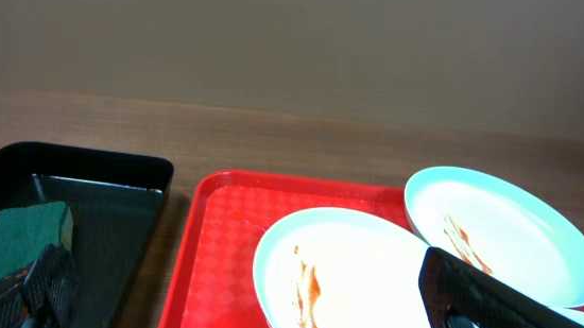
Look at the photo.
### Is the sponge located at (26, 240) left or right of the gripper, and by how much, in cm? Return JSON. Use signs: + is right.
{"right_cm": -17.7}

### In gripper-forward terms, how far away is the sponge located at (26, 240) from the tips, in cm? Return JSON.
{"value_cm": 13.8}

